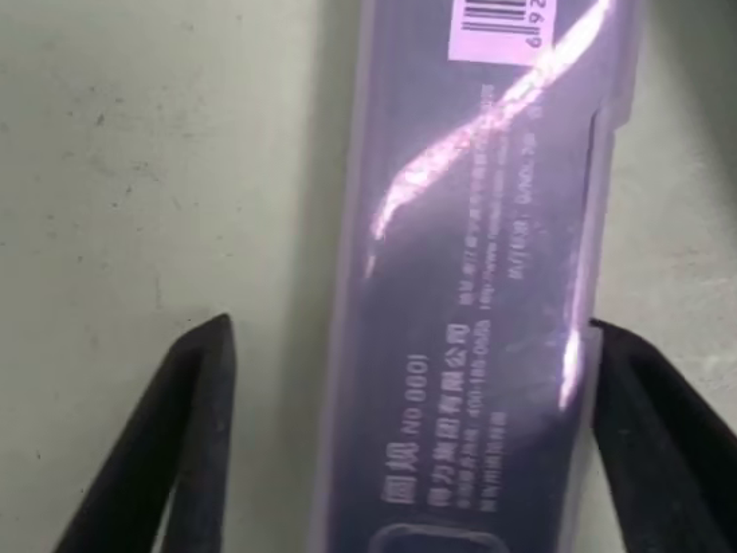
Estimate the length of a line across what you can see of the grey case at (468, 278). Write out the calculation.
Actual span ≈ 3.4 cm
Edges: (340, 266), (596, 291)
Apparent span = √((596 − 340)² + (291 − 266)²) = 257 px
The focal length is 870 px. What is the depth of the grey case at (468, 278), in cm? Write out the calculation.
Depth = focal length × actual span ÷ apparent span = 870 × 3.4 ÷ 257 = 11.5 cm
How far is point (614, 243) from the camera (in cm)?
12.5
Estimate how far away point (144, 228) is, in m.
0.129
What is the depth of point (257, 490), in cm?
13.2
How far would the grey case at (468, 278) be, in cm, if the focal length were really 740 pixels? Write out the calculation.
Depth = focal length × actual span ÷ apparent span = 740 × 3.4 ÷ 257 = 9.8 cm
